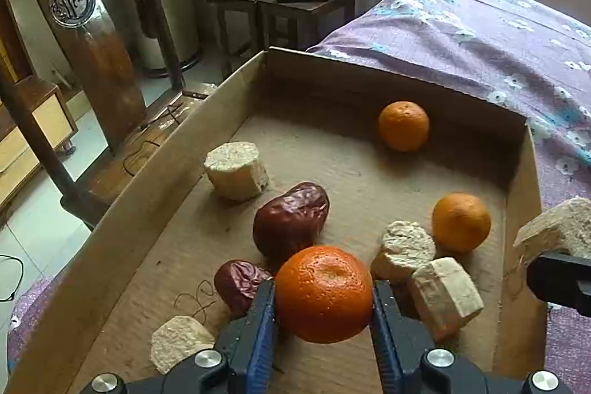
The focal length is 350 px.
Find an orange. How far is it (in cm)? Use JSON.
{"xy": [323, 289], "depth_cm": 10.5}
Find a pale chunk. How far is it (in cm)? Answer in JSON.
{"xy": [447, 299], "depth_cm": 14.3}
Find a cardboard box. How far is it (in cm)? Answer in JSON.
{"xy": [146, 266], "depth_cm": 17.6}
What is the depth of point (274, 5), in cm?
118.5
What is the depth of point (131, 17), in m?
1.443
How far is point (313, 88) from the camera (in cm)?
26.0
